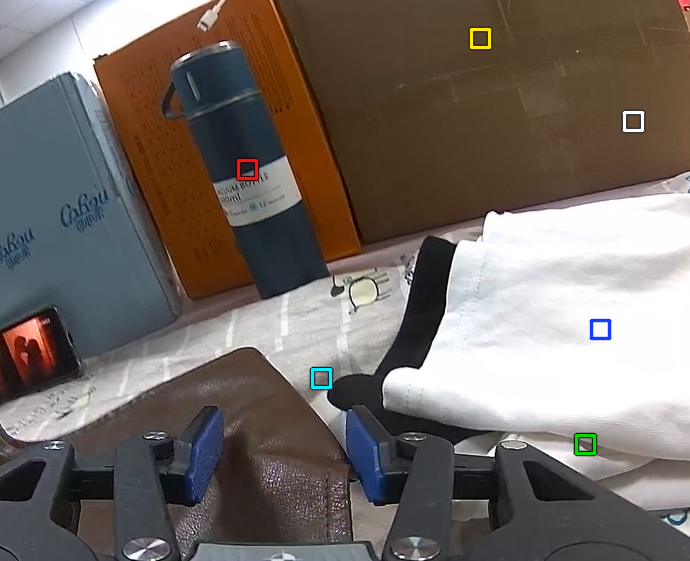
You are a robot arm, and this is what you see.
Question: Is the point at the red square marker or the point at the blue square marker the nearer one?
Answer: the point at the blue square marker

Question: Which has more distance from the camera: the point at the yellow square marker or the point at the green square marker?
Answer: the point at the yellow square marker

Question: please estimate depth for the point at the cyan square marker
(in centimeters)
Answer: approx. 22.7 cm

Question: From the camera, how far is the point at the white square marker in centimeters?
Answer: approx. 36.6 cm

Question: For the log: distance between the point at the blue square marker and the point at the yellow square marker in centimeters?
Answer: approx. 30.4 cm

